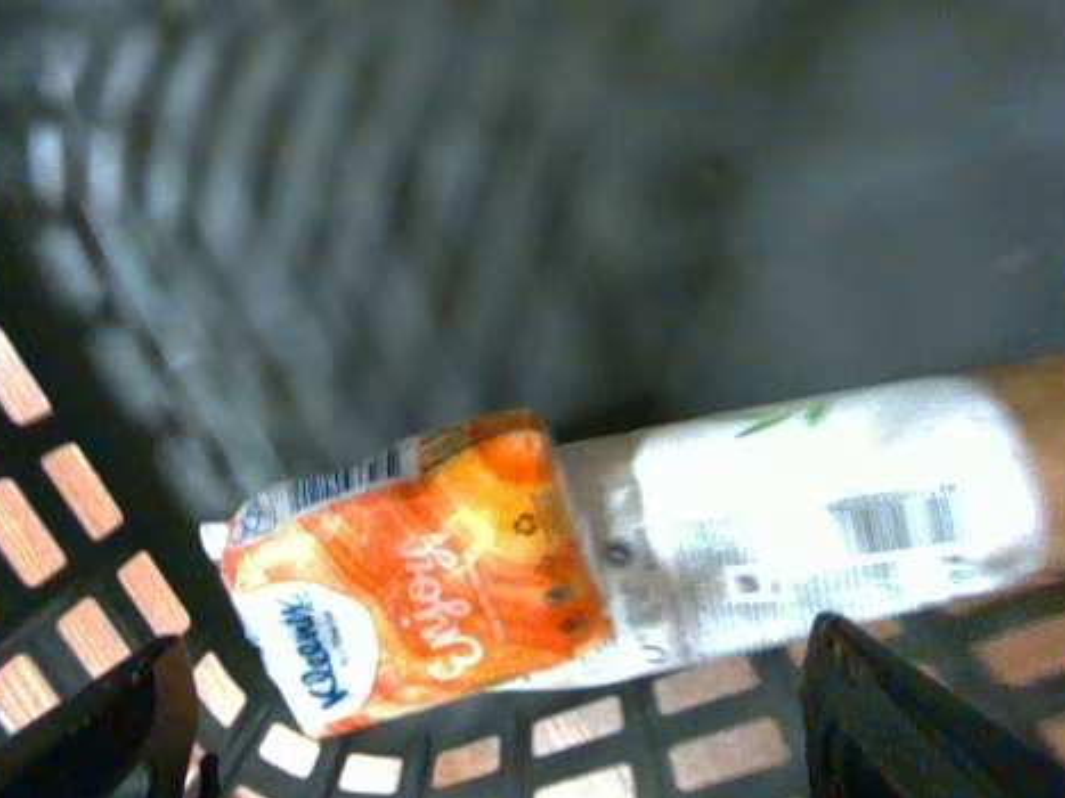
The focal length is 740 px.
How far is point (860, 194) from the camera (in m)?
0.177
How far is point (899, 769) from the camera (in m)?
0.068
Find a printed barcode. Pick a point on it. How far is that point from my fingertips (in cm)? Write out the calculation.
Where the fingertips would meet: pixel (472, 673), depth: about 9.5 cm
Printed barcode: pixel (885, 523), depth: about 16.6 cm
Ahead = object depth - fingertip depth = 16.6 - 9.5 = 7.1 cm
Right of the fingertips: about 9.3 cm
Down from the fingertips: about -0.9 cm
Total distance = sqrt(ahead^2 + right^2 + down^2) = sqrt(7.1^2 + 9.3^2 + (-0.9)^2) = 11.7 cm
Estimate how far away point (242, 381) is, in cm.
20.7
